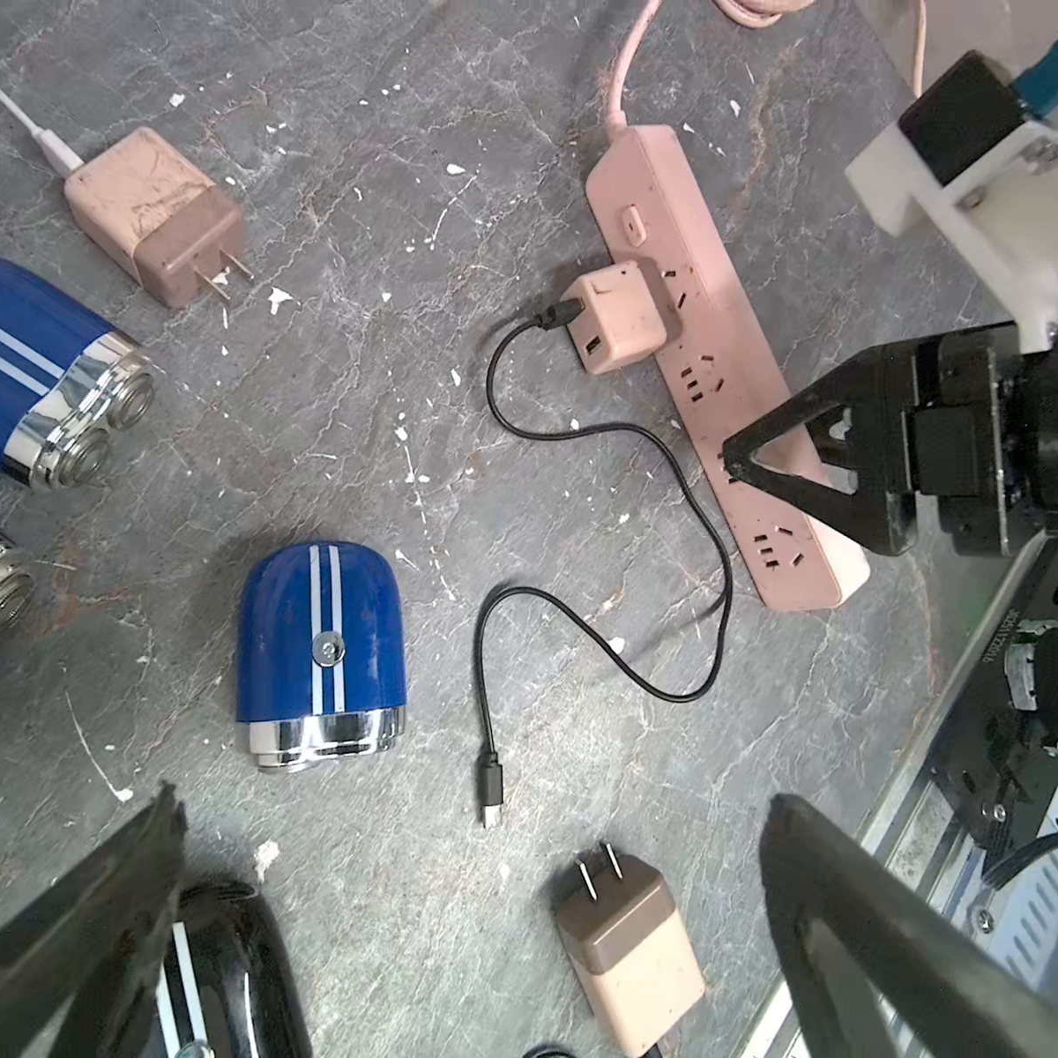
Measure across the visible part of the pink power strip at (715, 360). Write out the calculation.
Physical size ≈ 23.0 cm
Edges: (615, 137), (826, 607)
Size in the image = √((826 − 615)² + (607 − 137)²) = 515 px
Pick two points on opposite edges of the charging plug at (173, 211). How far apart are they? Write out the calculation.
Physical size ≈ 4.4 cm
Edges: (122, 267), (207, 176)
Size in the image = √((207 − 122)² + (267 − 176)²) = 125 px
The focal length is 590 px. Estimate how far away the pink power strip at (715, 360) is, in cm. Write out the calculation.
Distance from the camera = focal length × physical size ÷ size in the image = 590 × 23.0 ÷ 515 = 26.3 cm
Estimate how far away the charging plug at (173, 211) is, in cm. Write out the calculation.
Distance from the camera = focal length × physical size ÷ size in the image = 590 × 4.4 ÷ 125 = 20.8 cm
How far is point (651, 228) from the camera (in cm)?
28.3
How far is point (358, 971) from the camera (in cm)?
20.5
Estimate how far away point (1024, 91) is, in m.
0.17
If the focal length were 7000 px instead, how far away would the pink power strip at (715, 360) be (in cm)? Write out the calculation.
Distance from the camera = focal length × physical size ÷ size in the image = 7000 × 23.0 ÷ 515 = 312.6 cm
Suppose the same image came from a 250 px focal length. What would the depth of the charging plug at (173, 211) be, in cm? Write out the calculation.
Distance from the camera = focal length × physical size ÷ size in the image = 250 × 4.4 ÷ 125 = 8.8 cm
